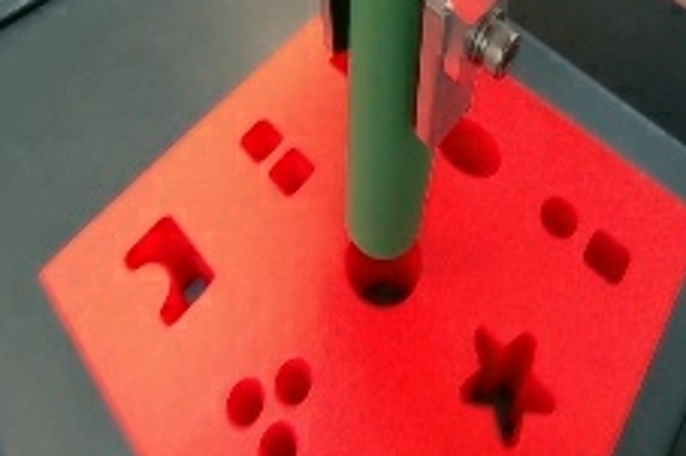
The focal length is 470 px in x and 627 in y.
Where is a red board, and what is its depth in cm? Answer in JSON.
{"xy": [246, 454], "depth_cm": 18.3}
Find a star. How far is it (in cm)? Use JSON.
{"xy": [506, 382], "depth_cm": 23.1}
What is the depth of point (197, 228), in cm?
23.2
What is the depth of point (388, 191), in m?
0.165
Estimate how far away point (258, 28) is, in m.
0.377
